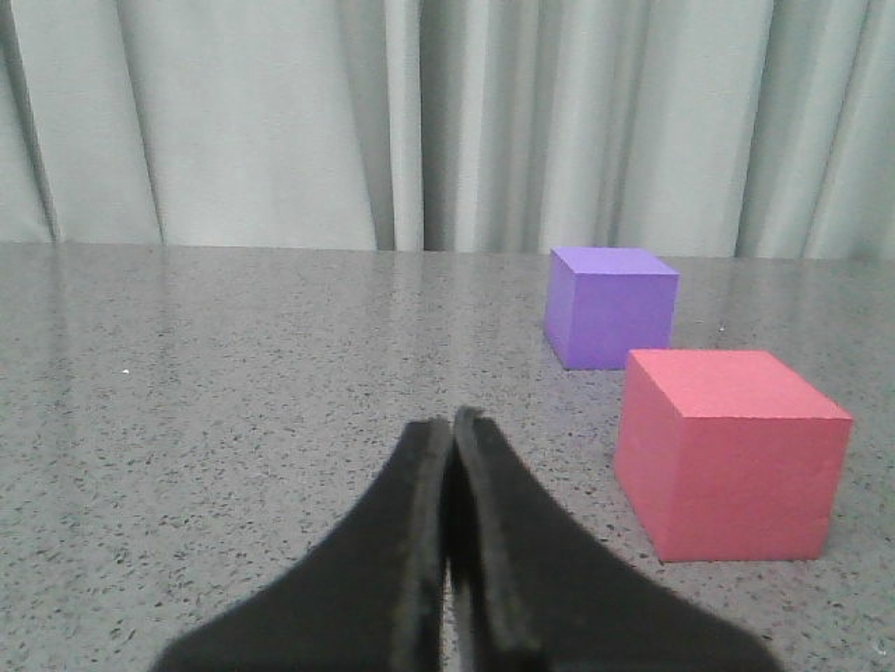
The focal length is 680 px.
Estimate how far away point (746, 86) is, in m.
0.624
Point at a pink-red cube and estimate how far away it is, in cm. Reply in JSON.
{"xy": [732, 451], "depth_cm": 23.7}
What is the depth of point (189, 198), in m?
0.639
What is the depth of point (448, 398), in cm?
36.8
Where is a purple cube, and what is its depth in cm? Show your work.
Location: (610, 294)
Opposite edges: (547, 307), (673, 310)
Size in pixels = √((673 - 547)² + (310 - 307)²) = 126 px
Real size ≈ 7.8 cm
Distance from the camera = focal length × real size / size in pixels = 680 × 7.8 / 126 = 42.1 cm
